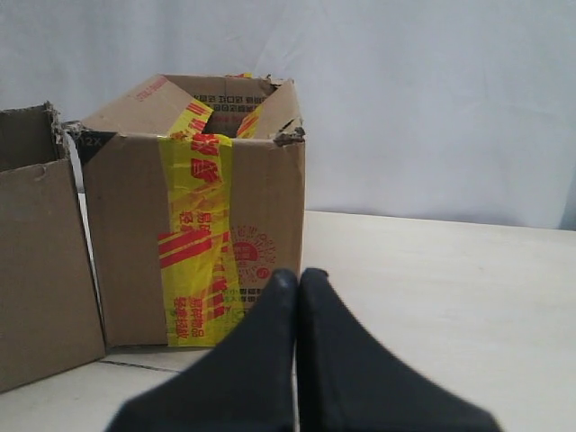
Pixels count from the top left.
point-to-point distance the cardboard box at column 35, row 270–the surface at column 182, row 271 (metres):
0.11
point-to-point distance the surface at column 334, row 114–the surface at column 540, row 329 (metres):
0.36
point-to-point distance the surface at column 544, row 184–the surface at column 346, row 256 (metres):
0.31
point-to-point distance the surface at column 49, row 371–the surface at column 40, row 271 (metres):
0.09
